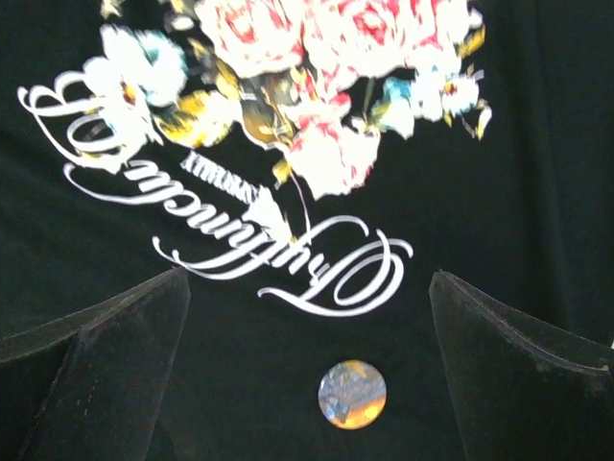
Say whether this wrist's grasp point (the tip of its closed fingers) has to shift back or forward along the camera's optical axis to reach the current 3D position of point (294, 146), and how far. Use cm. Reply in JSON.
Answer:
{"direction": "forward", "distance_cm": 9.0}

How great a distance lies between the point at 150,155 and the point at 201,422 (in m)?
0.17

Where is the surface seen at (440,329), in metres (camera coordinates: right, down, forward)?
(0.044, 0.033, 0.135)

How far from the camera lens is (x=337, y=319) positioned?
261 millimetres

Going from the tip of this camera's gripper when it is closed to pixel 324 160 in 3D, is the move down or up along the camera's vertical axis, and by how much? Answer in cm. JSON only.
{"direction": "up", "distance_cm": 5.8}

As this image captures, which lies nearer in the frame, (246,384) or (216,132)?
(216,132)

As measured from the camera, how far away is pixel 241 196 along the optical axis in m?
0.24

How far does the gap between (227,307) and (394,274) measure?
0.10 metres

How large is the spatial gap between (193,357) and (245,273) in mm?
63

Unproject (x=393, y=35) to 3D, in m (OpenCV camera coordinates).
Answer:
(0.048, -0.109, 0.229)

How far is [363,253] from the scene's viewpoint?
9.96 inches

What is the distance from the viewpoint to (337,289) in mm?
257

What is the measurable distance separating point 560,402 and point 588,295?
0.794 feet

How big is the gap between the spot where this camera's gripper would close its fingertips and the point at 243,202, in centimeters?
10.8

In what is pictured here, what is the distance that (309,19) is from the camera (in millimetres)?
227

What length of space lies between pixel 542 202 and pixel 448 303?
0.534 ft

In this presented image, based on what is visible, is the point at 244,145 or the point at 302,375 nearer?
the point at 244,145

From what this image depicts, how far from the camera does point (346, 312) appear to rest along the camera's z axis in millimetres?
261

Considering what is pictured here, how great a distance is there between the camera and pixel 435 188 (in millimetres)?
246

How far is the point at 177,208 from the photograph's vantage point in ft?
0.80

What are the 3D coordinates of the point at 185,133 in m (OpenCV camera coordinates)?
(-0.068, -0.055, 0.237)

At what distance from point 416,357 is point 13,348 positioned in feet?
0.77

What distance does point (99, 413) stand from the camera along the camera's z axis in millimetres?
93

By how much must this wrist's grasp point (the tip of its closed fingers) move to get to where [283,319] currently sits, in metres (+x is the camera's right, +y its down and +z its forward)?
(-0.015, 0.037, 0.110)
